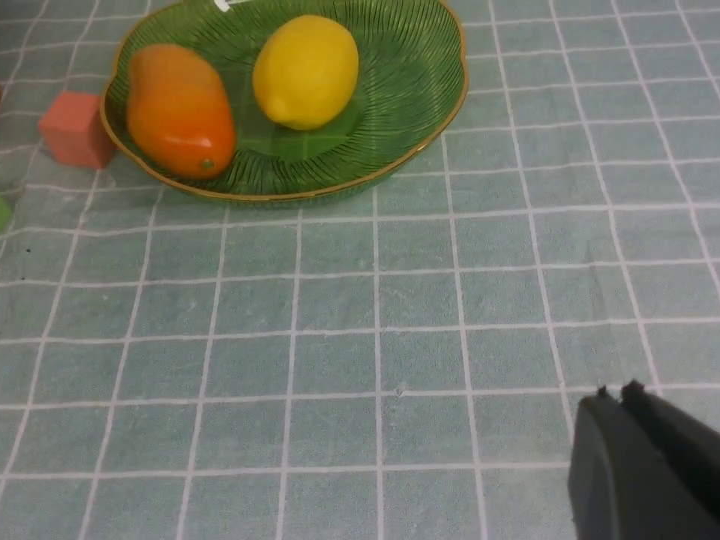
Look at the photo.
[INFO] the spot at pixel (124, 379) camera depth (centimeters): 37.7
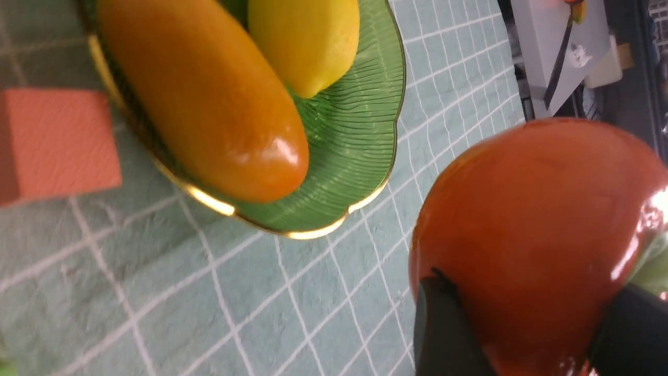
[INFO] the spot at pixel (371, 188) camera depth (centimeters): 30.9
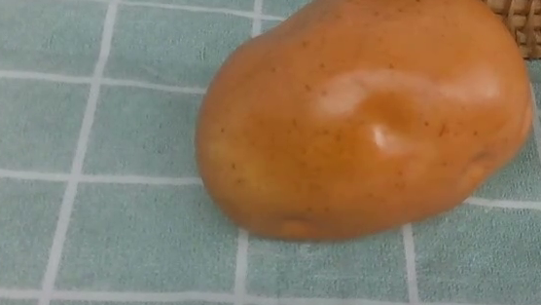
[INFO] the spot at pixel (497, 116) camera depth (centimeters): 22.8
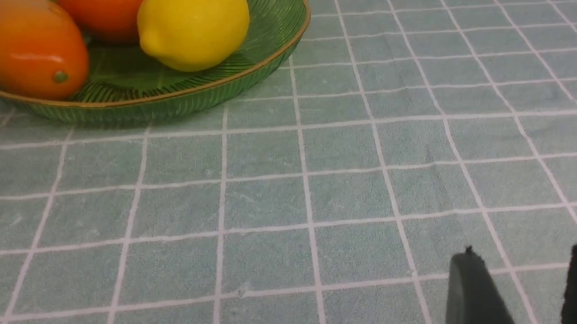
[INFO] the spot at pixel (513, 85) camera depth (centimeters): 36.8
